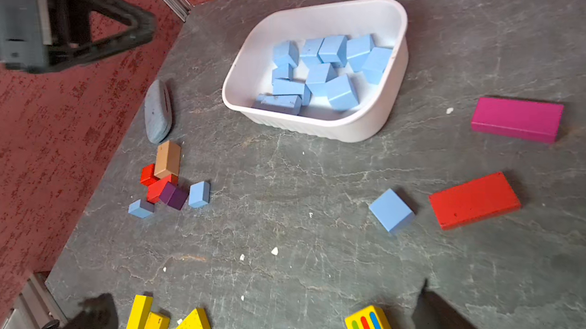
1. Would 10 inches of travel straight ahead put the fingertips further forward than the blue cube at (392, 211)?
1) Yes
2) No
1
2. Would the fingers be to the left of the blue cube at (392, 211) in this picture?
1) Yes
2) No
1
